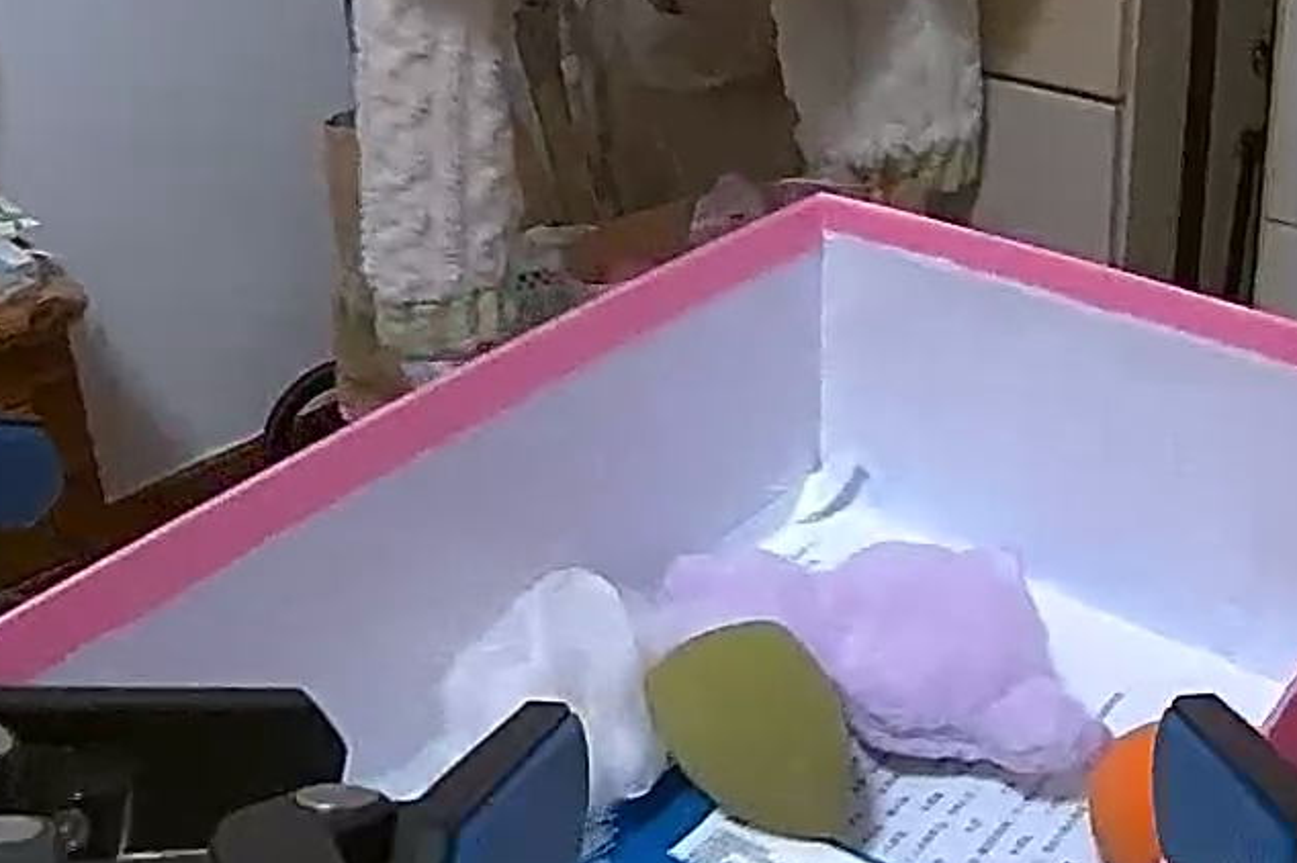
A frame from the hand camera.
Query: When the orange ball is pulled away from the green sponge, which side of the orange ball goes first, right or left?
Result: right
Query: If the green sponge and the orange ball were both pushed leftward across the camera's view, which of the green sponge or the orange ball would be in the lead?
Result: the green sponge
